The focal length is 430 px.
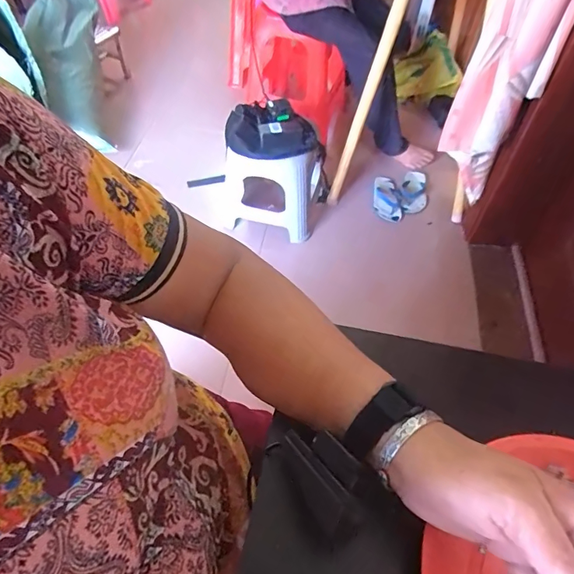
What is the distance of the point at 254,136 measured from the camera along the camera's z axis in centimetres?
129.3

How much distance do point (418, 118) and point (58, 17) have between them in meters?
1.557

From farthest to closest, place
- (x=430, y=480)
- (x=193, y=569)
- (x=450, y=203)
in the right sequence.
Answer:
(x=450, y=203) > (x=193, y=569) > (x=430, y=480)

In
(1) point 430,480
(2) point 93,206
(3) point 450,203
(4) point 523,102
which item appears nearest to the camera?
(1) point 430,480

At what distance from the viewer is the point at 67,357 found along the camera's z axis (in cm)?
23.6

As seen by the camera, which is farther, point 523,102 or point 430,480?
point 523,102

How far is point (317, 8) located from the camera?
4.611ft

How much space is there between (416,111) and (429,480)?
2.179 meters

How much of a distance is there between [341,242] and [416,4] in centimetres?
125.8

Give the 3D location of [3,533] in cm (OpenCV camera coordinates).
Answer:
(-12.3, 10.7, 18.6)

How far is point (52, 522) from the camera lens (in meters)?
0.205

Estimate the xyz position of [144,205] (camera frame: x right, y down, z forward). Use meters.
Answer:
(-0.099, -0.057, 0.301)

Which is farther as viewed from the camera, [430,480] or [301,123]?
[301,123]

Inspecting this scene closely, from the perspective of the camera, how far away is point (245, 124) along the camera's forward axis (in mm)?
1287

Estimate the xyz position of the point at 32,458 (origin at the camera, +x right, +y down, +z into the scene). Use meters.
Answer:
(-0.122, 0.083, 0.207)

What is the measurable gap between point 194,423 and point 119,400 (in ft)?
0.374

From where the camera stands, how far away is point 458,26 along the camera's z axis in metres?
2.213

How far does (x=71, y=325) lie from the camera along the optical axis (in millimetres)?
233

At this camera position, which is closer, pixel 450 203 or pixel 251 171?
pixel 251 171

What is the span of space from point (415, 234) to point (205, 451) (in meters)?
1.546

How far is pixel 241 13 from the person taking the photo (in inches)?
70.11

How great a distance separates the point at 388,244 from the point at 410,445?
1.632 metres

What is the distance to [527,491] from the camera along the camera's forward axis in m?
0.204
